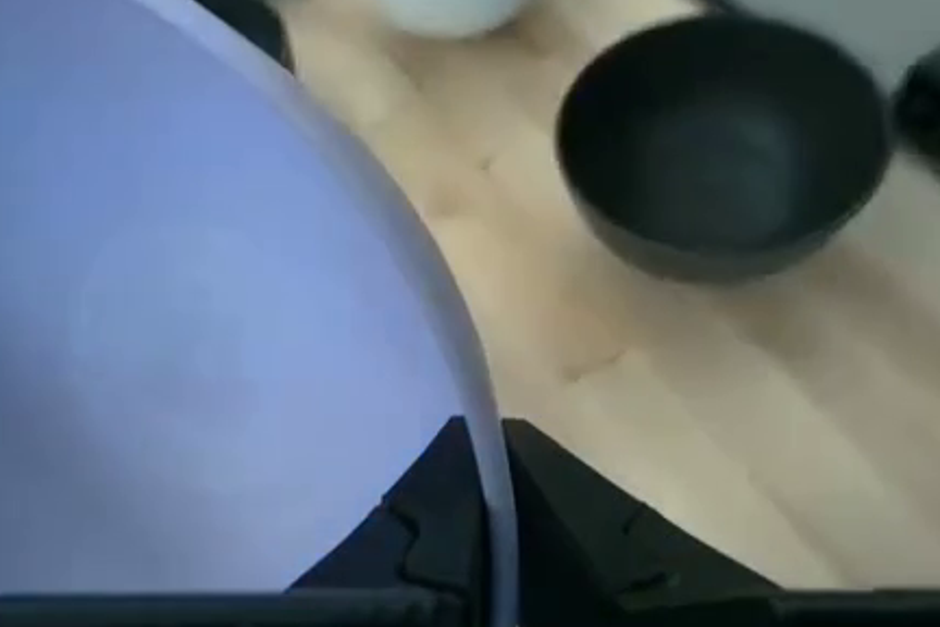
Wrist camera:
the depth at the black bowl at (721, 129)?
The depth is 15.3 in.
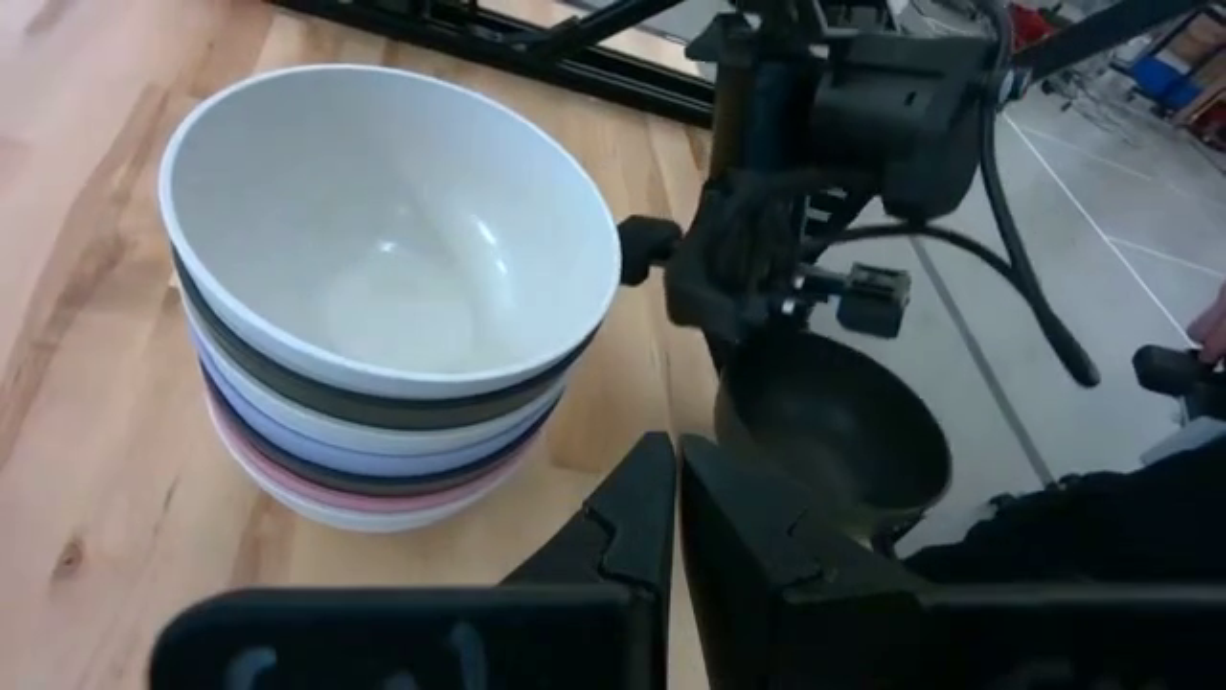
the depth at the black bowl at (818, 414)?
The depth is 14.3 in.
